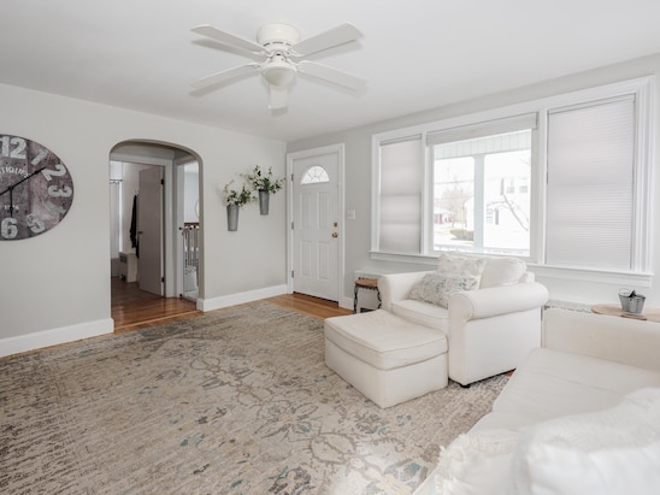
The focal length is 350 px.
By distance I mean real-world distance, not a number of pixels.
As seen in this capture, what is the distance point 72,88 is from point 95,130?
49cm

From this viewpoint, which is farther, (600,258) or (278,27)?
(600,258)

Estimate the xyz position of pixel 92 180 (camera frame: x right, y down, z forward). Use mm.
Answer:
(-2489, -704, 3598)

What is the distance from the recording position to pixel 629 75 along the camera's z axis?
9.17ft

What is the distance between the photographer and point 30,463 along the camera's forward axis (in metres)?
1.72

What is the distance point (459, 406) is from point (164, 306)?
4.08 metres

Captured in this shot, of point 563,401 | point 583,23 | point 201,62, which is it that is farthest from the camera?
point 201,62

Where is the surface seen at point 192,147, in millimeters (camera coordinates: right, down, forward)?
(-1756, -1269, 4417)

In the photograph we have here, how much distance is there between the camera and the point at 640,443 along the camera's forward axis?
49 centimetres

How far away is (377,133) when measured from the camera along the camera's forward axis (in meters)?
4.43

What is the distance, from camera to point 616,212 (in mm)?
2881

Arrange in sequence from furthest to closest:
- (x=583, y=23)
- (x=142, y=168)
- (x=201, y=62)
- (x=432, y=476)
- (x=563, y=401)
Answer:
(x=142, y=168) > (x=201, y=62) > (x=583, y=23) > (x=563, y=401) > (x=432, y=476)

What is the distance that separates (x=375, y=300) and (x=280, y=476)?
9.27ft

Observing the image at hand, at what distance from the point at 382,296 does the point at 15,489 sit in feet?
8.38

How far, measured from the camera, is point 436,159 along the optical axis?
403 cm

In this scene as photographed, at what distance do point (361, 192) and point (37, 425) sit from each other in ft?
12.5

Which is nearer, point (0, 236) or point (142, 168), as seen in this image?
point (0, 236)

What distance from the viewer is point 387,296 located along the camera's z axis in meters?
3.09

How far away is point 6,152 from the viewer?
3.07 metres

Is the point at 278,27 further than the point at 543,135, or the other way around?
the point at 543,135

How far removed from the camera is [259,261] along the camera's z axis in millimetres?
5270

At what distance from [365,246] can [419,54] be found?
246 cm

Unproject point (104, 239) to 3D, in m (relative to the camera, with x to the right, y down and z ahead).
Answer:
(-2.43, -0.09, 3.70)
